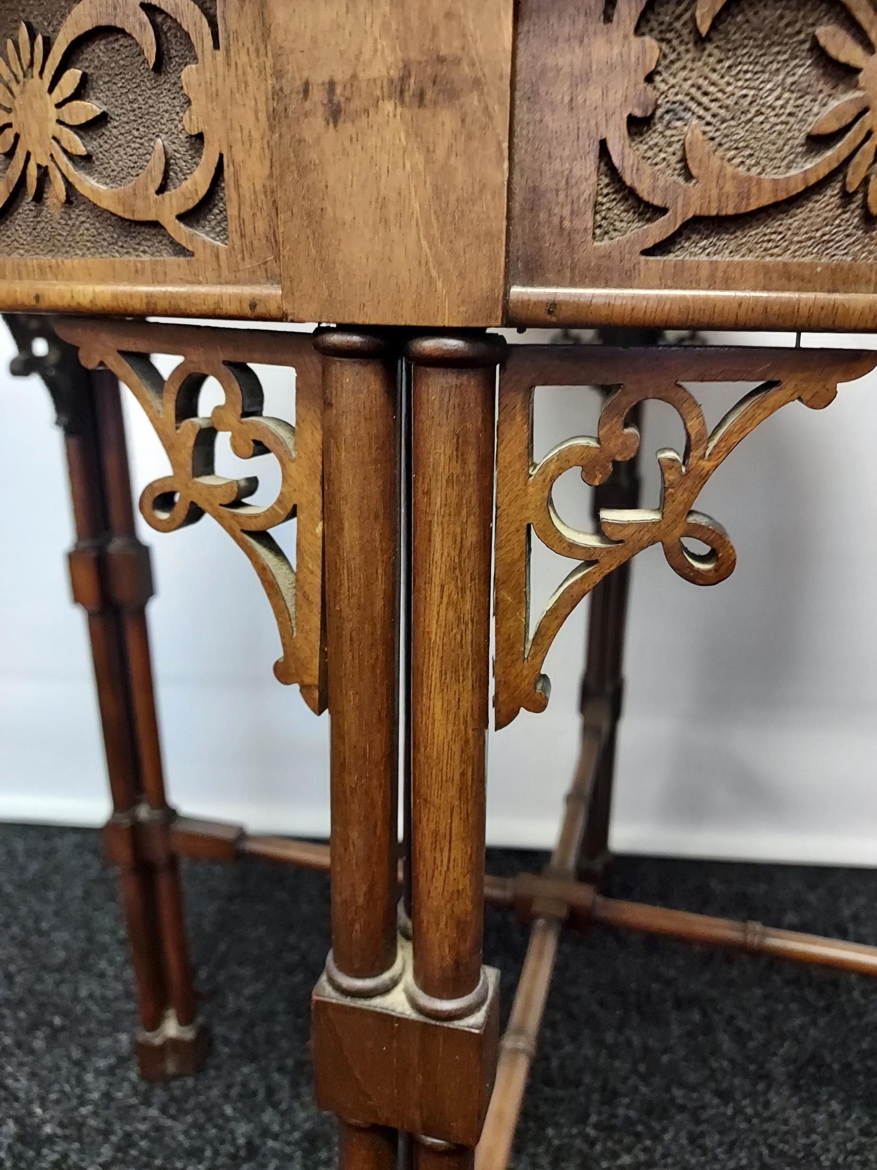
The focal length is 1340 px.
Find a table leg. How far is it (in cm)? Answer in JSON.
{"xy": [606, 661], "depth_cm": 96.5}
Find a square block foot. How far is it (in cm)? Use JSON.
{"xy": [172, 1051], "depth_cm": 85.3}
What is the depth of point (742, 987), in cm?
92.7
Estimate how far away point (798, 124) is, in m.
0.491
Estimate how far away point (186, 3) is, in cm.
50.9
